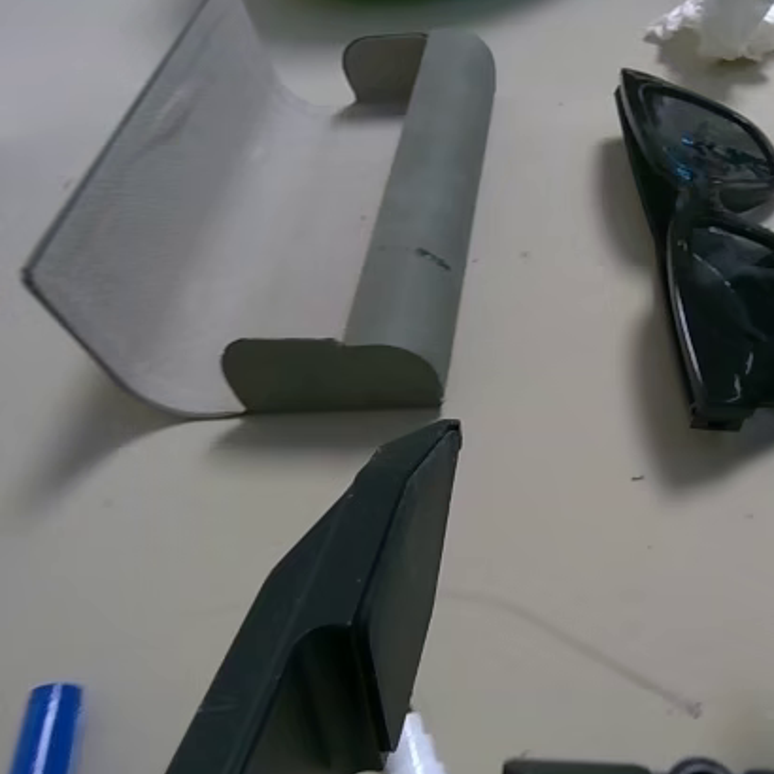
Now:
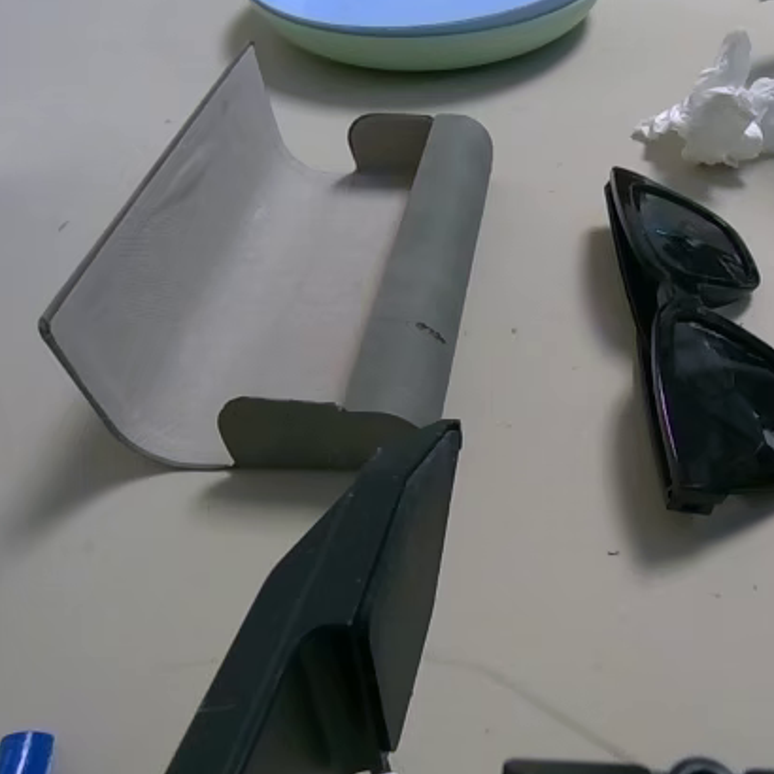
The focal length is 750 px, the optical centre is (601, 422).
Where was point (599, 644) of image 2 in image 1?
[625, 573]
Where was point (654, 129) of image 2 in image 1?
[667, 27]
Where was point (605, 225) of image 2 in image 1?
[617, 135]
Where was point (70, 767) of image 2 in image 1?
[102, 715]
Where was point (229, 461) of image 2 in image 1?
[240, 408]
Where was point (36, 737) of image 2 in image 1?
[65, 689]
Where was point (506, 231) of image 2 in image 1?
[514, 150]
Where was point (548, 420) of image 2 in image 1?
[564, 344]
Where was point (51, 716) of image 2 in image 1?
[79, 669]
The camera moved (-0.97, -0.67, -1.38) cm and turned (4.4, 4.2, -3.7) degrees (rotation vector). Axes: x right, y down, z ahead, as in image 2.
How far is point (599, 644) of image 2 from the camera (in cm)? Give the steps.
Same point in image 1: (625, 573)
Lens distortion: small
With the camera's turn undone = (625, 573) rotated by (-4.4, -4.2, 3.7) degrees = (558, 634)
Shift in x = 558 − 599 = -41 px
Pixels from centre = 558 − 601 = -43 px
Depth = (focal length × move right − pixels from centre × move ahead) / shift = (750 × (-0.97) − (-43) × (-1.38)) / (-41) = (-727.5 − 59.34) / (-41) = -786.84 / (-41) = 19.2 cm
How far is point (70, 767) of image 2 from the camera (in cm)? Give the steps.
Same point in image 1: (102, 715)
Lens distortion: small
With the camera's turn undone = (102, 715) rotated by (-4.4, -4.2, 3.7) degrees = (-22, 764)
Shift in x = -22 − 70 = -92 px
Pixels from centre = -22 − 601 = -623 px
Depth = (focal length × move right − pixels from centre × move ahead) / shift = (750 × (-0.97) − (-623) × (-1.38)) / (-92) = (-727.5 − 859.74) / (-92) = -1587.24 / (-92) = 17.3 cm
